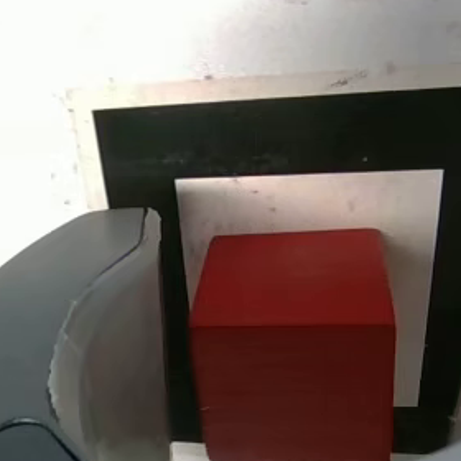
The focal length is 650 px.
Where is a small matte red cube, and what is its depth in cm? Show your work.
Location: (293, 308)
Endpoints: (191, 349), (394, 349)
Span in the image = 394 - 191 = 203 px
Actual span ≈ 4.0 cm
Distance from the camera = focal length · actual span / span in the image = 650 · 4.0 / 203 = 12.8 cm
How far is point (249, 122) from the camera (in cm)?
14.7
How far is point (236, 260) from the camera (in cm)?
14.9
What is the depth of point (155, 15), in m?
0.139
